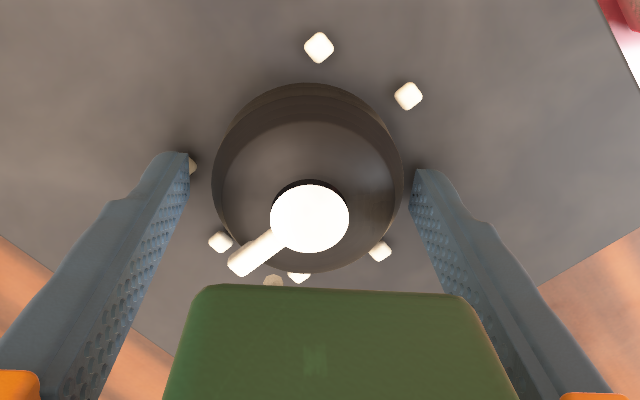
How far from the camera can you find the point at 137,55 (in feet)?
0.492

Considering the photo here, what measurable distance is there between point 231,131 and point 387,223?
5.9 centimetres

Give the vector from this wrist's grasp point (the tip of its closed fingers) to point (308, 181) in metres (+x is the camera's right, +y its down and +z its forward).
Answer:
(0.003, 0.001, -0.032)

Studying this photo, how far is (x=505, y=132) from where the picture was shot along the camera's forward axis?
0.168 meters

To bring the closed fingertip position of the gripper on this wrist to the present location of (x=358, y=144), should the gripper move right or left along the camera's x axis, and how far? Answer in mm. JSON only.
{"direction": "right", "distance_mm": 18}

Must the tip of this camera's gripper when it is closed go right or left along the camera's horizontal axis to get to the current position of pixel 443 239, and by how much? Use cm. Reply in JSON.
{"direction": "right", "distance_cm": 4.2}

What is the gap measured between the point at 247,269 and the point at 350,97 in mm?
66

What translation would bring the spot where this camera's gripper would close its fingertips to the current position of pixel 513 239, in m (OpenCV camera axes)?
(0.086, 0.023, 0.022)

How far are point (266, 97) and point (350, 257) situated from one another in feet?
0.196

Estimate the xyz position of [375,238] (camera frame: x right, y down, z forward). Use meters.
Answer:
(0.019, 0.013, 0.154)

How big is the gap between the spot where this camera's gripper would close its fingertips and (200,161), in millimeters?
38

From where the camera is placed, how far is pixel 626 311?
0.277 metres

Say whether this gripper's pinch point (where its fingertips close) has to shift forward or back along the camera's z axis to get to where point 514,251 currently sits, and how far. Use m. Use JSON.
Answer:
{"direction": "forward", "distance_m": 0.025}

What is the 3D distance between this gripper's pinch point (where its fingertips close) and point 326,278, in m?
0.050

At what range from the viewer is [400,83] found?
158 millimetres

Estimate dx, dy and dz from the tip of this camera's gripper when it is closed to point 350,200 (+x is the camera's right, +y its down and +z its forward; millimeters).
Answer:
(16, 7, -26)

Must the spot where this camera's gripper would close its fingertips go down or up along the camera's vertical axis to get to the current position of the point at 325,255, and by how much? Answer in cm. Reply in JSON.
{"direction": "down", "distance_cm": 2.5}

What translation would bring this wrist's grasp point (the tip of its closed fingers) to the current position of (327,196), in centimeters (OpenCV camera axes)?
(0.9, 0.6, -3.2)

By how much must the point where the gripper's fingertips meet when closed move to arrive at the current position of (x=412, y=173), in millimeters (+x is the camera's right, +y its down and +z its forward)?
(41, -3, 6)

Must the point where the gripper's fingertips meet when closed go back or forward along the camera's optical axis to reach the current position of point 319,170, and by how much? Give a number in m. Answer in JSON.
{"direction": "back", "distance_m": 0.031}
